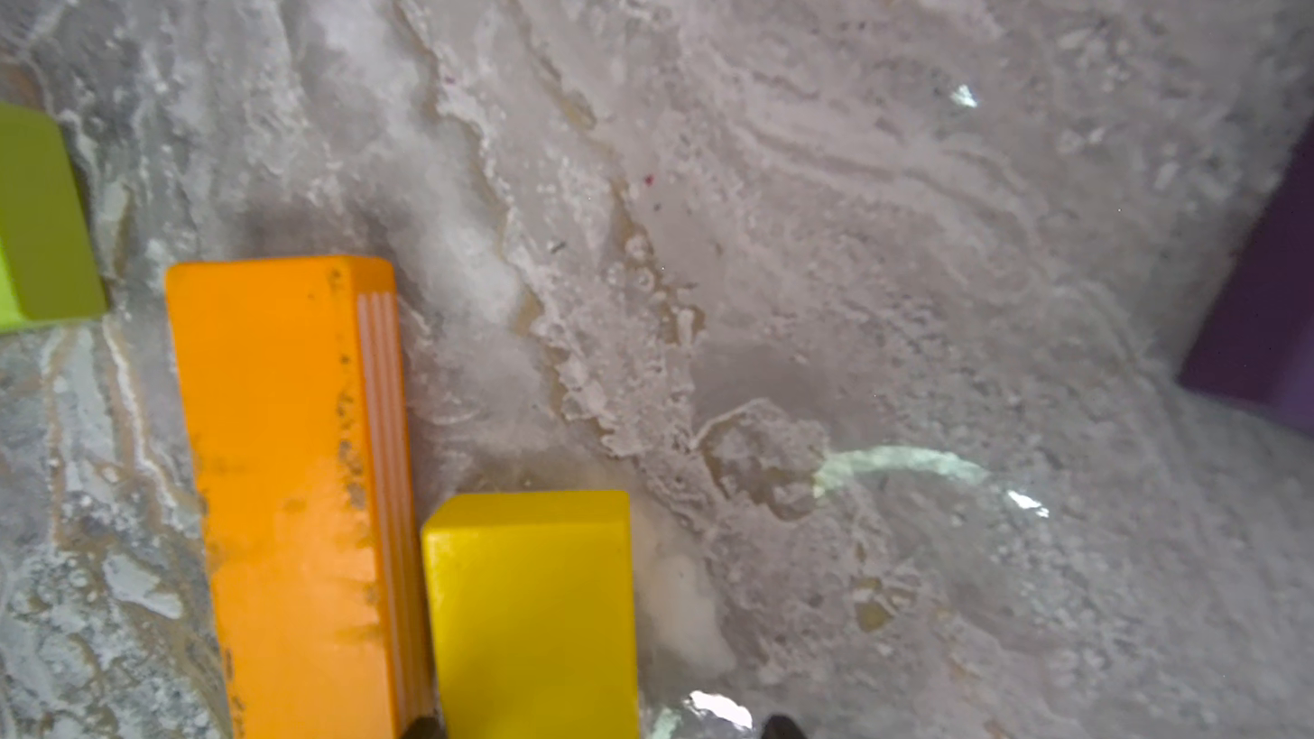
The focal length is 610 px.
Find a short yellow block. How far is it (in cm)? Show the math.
Pixel: (532, 674)
Opposite edges: (441, 704), (638, 694)
Size in the image = √((638 - 441)² + (704 - 694)²) = 197 px
Physical size ≈ 3.0 cm
Depth = focal length × physical size / size in the image = 610 × 3.0 / 197 = 9.3 cm
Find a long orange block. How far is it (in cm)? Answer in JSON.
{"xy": [288, 532], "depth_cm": 9.1}
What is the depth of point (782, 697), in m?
0.104
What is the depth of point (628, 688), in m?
0.091
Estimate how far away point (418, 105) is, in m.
0.092
